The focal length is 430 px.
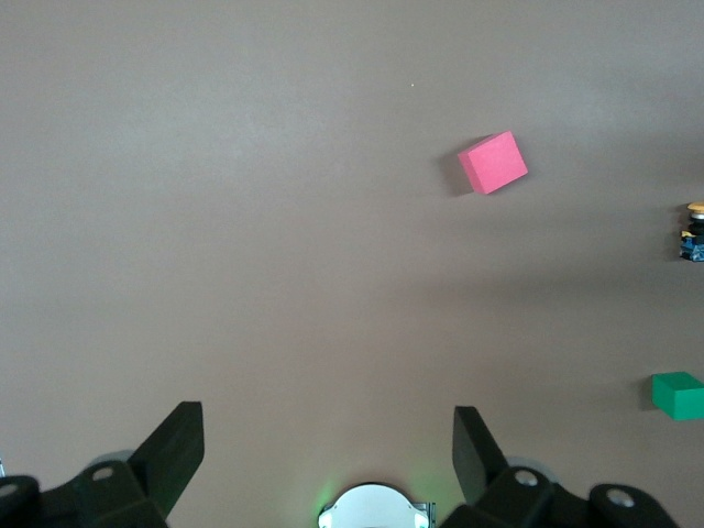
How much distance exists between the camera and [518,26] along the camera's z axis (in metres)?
0.552

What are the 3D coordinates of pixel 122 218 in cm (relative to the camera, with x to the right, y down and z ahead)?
(-34.4, -7.4, 62.6)

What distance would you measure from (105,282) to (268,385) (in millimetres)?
298

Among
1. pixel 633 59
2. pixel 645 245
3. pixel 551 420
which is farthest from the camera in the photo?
pixel 551 420

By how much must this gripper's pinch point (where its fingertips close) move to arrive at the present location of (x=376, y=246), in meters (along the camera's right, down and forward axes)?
(0.041, -0.094, 0.461)

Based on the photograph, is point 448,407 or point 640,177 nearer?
point 640,177

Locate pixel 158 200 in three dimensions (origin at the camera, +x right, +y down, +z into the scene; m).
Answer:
(-0.286, -0.099, 0.618)

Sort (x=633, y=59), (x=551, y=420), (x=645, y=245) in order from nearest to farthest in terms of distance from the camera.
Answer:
(x=633, y=59)
(x=645, y=245)
(x=551, y=420)

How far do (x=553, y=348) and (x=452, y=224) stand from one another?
0.252 m

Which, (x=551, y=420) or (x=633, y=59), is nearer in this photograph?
(x=633, y=59)

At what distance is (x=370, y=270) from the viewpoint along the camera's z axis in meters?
0.634

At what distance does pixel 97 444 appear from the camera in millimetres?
717

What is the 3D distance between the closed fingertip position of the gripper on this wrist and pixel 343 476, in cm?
62.5

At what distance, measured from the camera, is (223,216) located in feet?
2.036

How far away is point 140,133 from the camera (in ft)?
1.958

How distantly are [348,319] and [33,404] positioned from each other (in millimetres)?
547

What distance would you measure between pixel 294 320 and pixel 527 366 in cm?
37.0

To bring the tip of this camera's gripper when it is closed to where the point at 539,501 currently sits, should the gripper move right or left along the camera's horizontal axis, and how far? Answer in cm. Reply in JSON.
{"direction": "right", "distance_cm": 5.2}

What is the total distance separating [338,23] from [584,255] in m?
0.473

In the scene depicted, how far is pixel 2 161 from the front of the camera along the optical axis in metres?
0.612

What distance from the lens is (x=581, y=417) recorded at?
0.680m

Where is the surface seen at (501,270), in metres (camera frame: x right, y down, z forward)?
(0.215, 0.002, 0.628)

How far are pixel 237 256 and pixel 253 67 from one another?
0.264m

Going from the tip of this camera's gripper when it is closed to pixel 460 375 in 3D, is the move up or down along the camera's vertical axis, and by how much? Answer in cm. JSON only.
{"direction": "down", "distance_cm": 10.6}

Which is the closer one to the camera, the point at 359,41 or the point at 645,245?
the point at 359,41

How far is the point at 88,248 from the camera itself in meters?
0.638

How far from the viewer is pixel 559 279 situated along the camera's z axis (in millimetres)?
629
